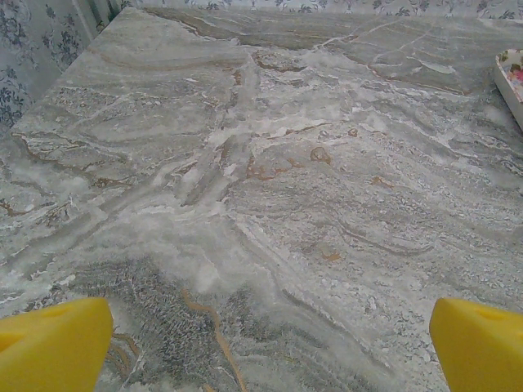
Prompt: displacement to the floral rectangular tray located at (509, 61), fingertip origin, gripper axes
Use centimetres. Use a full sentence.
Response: In the end effector's own frame, reaching the floral rectangular tray takes a move of 19.7 cm to the right, 5.9 cm up and 21.7 cm forward.

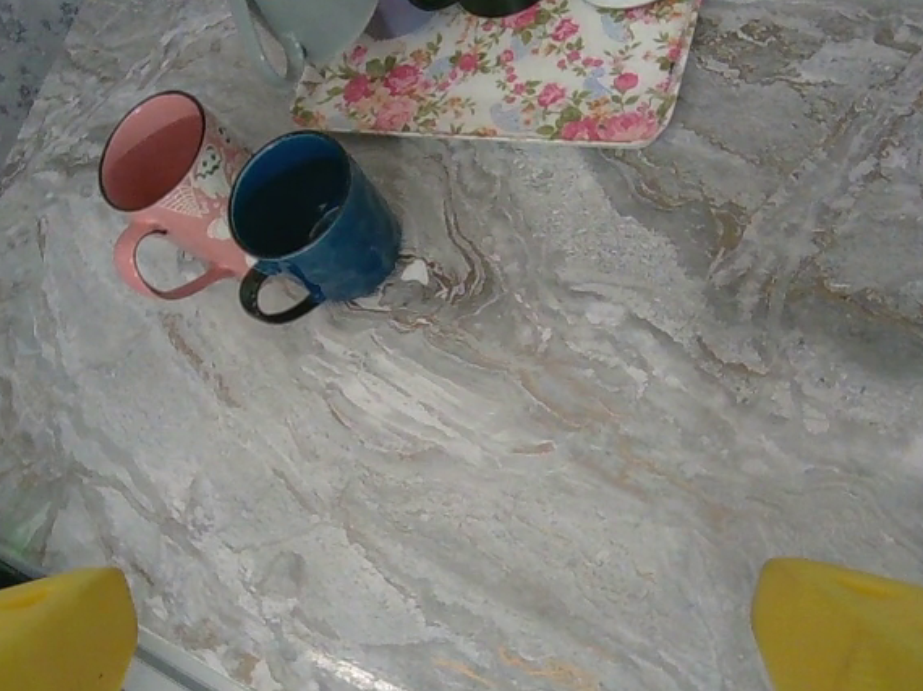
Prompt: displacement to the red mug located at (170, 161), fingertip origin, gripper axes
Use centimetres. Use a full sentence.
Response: In the end effector's own frame, reaching the red mug located at (170, 161) takes a move of 19.0 cm to the left, 0.6 cm up and 39.6 cm forward.

